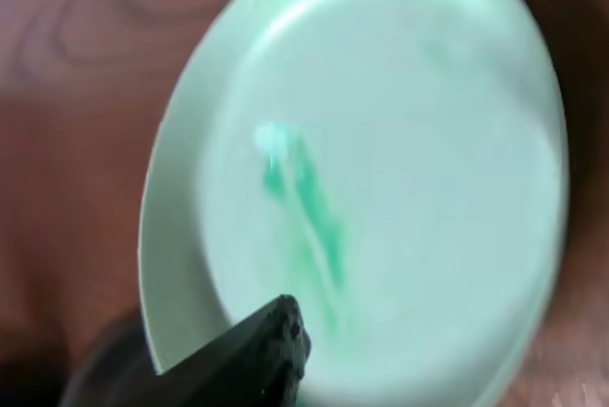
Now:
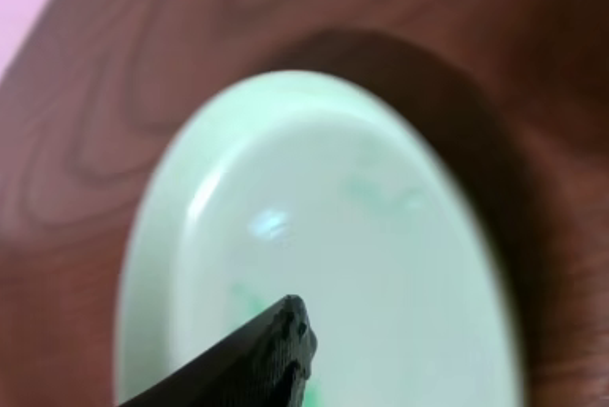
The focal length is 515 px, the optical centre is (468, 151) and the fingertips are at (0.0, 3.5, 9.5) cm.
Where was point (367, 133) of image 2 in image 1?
[448, 3]
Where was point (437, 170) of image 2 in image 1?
[523, 33]
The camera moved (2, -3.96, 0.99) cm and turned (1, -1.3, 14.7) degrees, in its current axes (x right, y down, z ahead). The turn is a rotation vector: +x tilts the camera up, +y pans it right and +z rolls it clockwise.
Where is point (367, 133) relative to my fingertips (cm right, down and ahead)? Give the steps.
In image 1: (448, 3)
Lens distortion: small
Without the rotation = (448, 3) rotated by (-1, 1.3, -14.7) degrees = (424, 21)
Disparity in y = 21 − 133 = -112 px
Pixels from centre = 21 − 151 = -130 px
Depth = (focal length × move down − pixels from centre × move ahead) ÷ disparity = (515 × (-3.96) − (-130) × 0.99) ÷ (-112) = (-2039.4 − (-128.7)) ÷ (-112) = -1910.7 ÷ (-112) = 17.1 cm
Right of the camera = (x − centre x) × depth ÷ focal length = (367 − 468) × 17.1 ÷ 515 = -3.4 cm
Down from the camera = (y − centre y) × depth ÷ focal length = (133 − 151) × 17.1 ÷ 515 = -0.6 cm
Offset = (right, down, depth) − fingertips = (-3.4, -0.6, 17.1) − (0.0, 3.5, 9.5) = (-3.4, -4.1, 7.6) cm
Is that point where the fingertips would close? no
